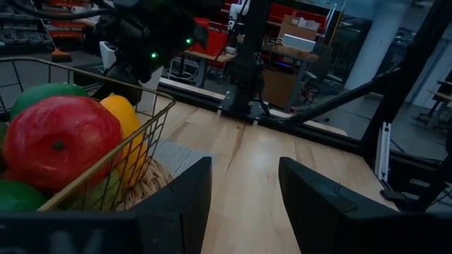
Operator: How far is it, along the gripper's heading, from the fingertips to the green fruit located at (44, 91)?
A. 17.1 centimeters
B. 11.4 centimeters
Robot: B
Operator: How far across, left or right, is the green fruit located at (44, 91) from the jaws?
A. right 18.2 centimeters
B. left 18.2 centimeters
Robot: B
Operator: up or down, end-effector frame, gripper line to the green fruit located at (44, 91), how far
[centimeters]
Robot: up 1.6 centimeters
